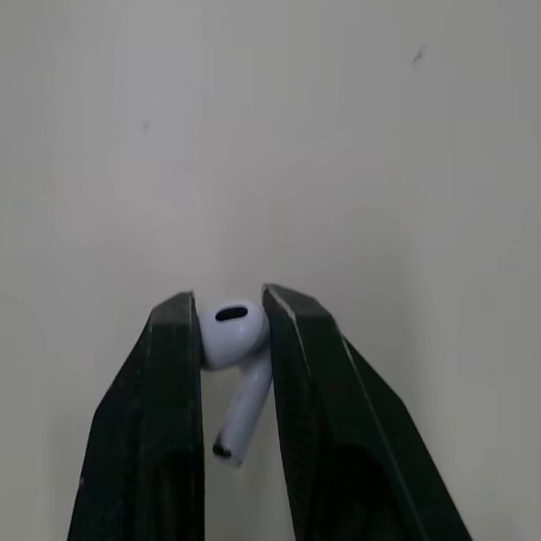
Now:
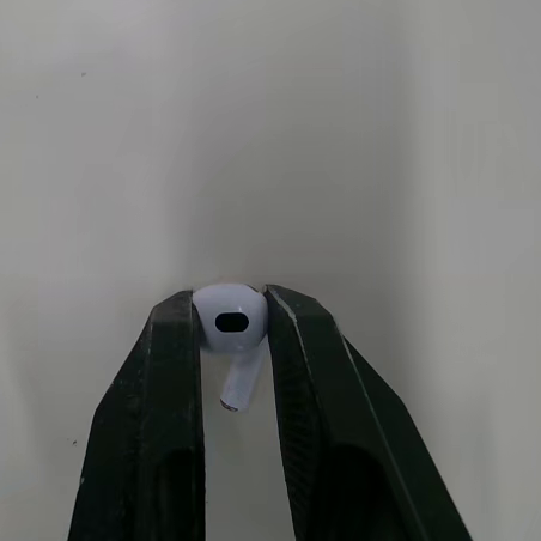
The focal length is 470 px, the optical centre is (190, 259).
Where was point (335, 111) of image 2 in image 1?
hidden
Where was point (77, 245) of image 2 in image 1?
hidden
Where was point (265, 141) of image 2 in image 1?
hidden
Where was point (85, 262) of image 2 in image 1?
hidden
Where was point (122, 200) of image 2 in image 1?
hidden
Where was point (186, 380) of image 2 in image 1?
on the gripper
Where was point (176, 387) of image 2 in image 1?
on the gripper
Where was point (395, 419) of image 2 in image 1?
on the gripper
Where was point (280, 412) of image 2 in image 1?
on the gripper
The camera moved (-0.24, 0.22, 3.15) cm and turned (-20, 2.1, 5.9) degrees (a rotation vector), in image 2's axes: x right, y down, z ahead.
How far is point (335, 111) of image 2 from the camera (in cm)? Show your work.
In image 1: hidden, so can't triangulate
Depth by eye ≈ 9.8 cm
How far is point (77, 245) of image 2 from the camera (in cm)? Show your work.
In image 1: hidden, so can't triangulate
Depth by eye ≈ 10.4 cm
